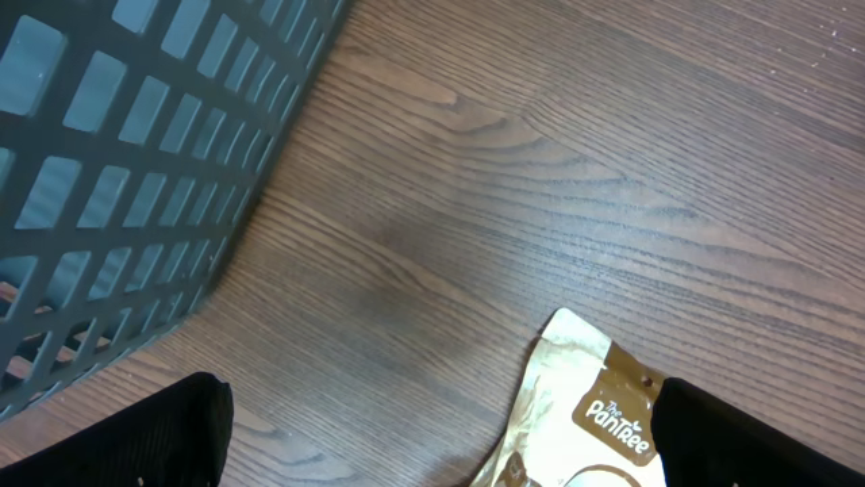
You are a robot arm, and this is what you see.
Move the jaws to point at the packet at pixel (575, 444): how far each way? 9.5 cm right, then 17.9 cm down
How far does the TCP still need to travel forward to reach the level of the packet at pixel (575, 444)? 13.5 cm
